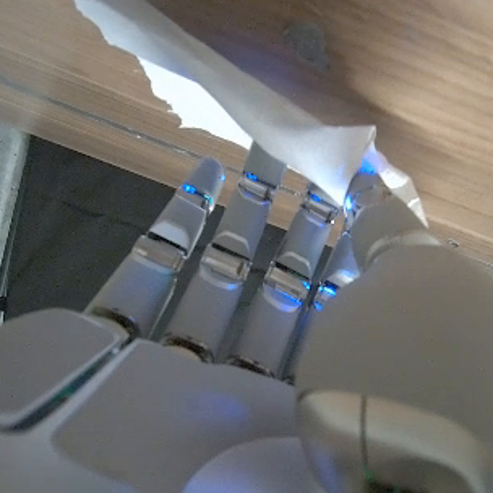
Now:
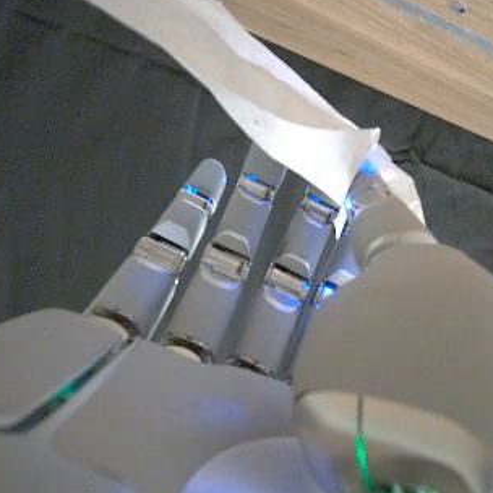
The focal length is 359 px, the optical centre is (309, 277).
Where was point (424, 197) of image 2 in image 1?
hidden
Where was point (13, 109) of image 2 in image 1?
[45, 278]
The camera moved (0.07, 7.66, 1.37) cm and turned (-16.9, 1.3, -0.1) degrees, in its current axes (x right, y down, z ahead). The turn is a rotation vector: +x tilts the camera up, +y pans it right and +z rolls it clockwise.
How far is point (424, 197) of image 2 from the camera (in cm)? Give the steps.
Match in image 1: hidden, so can't triangulate
Estimated depth: about 71.3 cm
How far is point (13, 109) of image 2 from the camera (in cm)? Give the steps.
Match in image 1: (45, 278)
Lens distortion: small, but non-square pixels can throw off triangulation
Estimated depth: about 63.3 cm
